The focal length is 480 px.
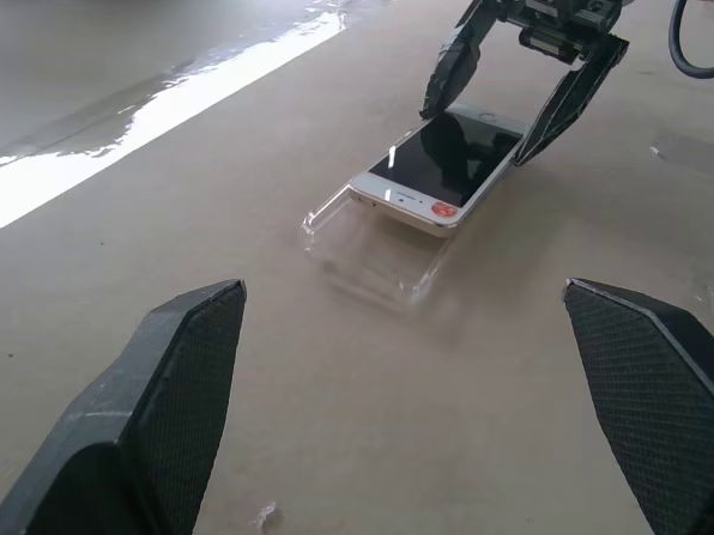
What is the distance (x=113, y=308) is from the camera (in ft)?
0.58

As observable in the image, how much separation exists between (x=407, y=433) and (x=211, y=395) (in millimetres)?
88

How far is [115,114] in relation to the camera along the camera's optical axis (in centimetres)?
27.1

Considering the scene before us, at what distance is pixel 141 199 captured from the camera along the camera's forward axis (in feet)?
0.73

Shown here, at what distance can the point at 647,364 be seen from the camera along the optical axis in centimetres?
7.3

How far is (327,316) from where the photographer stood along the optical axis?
7.29 inches

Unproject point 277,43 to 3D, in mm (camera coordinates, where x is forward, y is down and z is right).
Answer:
(354, -168, -59)

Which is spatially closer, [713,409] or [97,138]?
[713,409]

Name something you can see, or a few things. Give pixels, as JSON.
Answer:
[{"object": "clear plastic phone case", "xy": [368, 249]}]

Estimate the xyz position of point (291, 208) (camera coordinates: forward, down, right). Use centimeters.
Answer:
(22.7, -2.8, -3.1)

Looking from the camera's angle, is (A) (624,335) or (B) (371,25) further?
(B) (371,25)

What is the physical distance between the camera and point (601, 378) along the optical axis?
0.285 ft

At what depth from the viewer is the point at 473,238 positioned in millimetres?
221

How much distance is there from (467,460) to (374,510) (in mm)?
33

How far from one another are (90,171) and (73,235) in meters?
0.05

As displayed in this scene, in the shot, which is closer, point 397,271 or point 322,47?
point 397,271

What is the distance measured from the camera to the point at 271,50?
1.132 feet

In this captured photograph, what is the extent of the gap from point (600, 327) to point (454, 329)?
0.326ft
